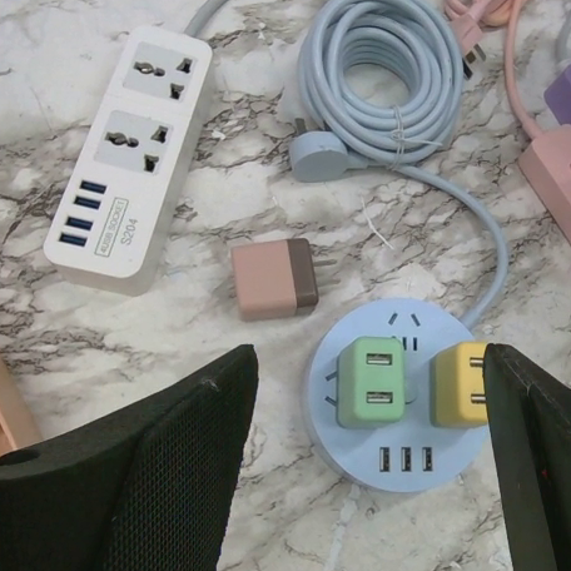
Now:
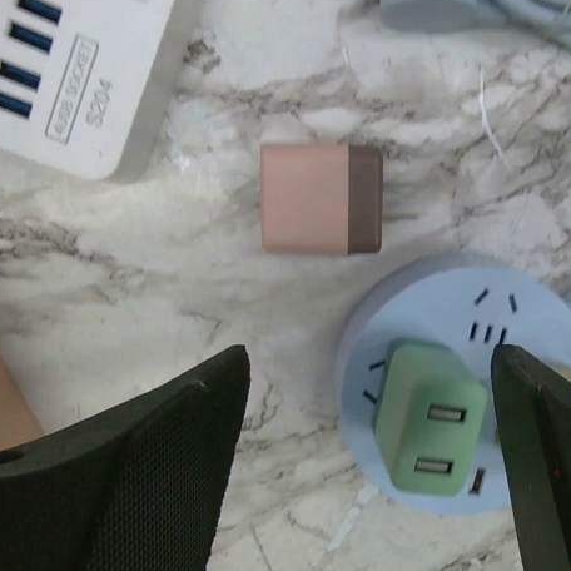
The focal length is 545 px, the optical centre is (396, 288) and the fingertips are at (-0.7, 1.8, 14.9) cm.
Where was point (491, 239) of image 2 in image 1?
[395, 296]
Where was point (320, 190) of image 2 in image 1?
[271, 265]
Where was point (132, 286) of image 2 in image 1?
[144, 365]
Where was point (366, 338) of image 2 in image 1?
[320, 358]
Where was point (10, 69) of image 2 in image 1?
[74, 221]
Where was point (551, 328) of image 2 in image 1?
[447, 333]
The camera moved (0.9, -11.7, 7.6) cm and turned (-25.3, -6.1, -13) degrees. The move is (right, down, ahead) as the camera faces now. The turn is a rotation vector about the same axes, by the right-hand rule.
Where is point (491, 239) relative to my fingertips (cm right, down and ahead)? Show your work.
Same point in image 1: (395, 296)
Lens distortion: small
Without the rotation = (395, 296) rotated by (25.3, 6.1, 13) degrees = (484, 48)
Disparity in y = 48 − 239 = -191 px
Pixels from centre = 48 − 288 = -240 px
Depth = (focal length × move down − pixels from centre × move ahead) / disparity = (545 × (-11.7) − (-240) × 7.6) / (-191) = (-6376.5 − (-1824)) / (-191) = -4552.5 / (-191) = 23.8 cm
Right of the camera = (x − centre x) × depth / focal length = (491 − 396) × 23.8 / 545 = 4.1 cm
Down from the camera = (y − centre y) × depth / focal length = (239 − 288) × 23.8 / 545 = -2.1 cm
From the fingertips = (right, down, depth) − fingertips = (4.1, -2.1, 23.8) − (-0.7, 1.8, 14.9) = (4.8, -3.9, 8.9) cm
Between the fingers? no
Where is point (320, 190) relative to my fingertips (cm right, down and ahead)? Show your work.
Same point in image 1: (271, 265)
Lens distortion: small
Without the rotation = (271, 265) rotated by (25.3, 6.1, 13) degrees = (357, -19)
Disparity in y = -19 − 190 = -209 px
Pixels from centre = -19 − 288 = -307 px
Depth = (focal length × move down − pixels from centre × move ahead) / disparity = (545 × (-11.7) − (-307) × 7.6) / (-209) = (-6376.5 − (-2333.2)) / (-209) = -4043.3 / (-209) = 19.3 cm
Right of the camera = (x − centre x) × depth / focal length = (320 − 396) × 19.3 / 545 = -2.7 cm
Down from the camera = (y − centre y) × depth / focal length = (190 − 288) × 19.3 / 545 = -3.5 cm
From the fingertips = (right, down, depth) − fingertips = (-2.7, -3.5, 19.3) − (-0.7, 1.8, 14.9) = (-2.0, -5.3, 4.4) cm
Between the fingers? no
